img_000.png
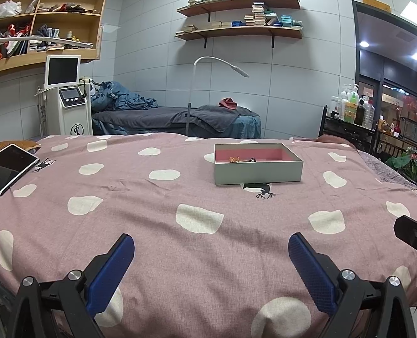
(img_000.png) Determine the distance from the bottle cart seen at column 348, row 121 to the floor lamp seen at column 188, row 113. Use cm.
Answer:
approx. 93.9 cm
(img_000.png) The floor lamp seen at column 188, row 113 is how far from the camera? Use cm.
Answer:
approx. 103.0 cm
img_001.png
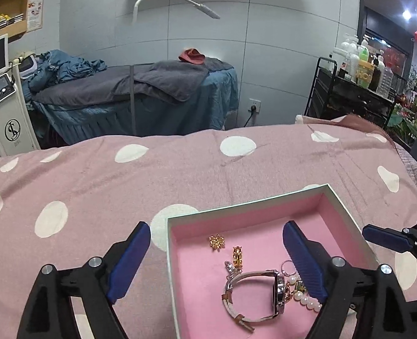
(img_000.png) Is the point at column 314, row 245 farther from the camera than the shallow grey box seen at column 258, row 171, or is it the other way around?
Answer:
the shallow grey box seen at column 258, row 171
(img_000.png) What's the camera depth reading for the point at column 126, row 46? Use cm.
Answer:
approx. 223.0 cm
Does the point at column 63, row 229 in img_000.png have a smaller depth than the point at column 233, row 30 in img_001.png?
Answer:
yep
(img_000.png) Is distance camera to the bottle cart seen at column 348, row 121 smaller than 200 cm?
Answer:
yep
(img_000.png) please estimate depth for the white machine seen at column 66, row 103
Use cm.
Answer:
approx. 109.7 cm
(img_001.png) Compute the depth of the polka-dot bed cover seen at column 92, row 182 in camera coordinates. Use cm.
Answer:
approx. 27.3 cm
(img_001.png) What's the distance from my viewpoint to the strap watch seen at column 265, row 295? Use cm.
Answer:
approx. 15.7 cm
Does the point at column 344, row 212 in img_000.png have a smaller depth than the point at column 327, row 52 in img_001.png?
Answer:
yep
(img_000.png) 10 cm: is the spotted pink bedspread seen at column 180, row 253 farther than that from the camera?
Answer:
yep
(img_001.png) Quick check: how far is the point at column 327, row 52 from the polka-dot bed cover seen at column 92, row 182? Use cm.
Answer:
approx. 135.8 cm
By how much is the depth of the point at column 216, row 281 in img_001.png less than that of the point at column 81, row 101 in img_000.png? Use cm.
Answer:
105.3 cm
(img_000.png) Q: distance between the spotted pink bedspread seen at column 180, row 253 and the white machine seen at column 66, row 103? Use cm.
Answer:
approx. 148.4 cm
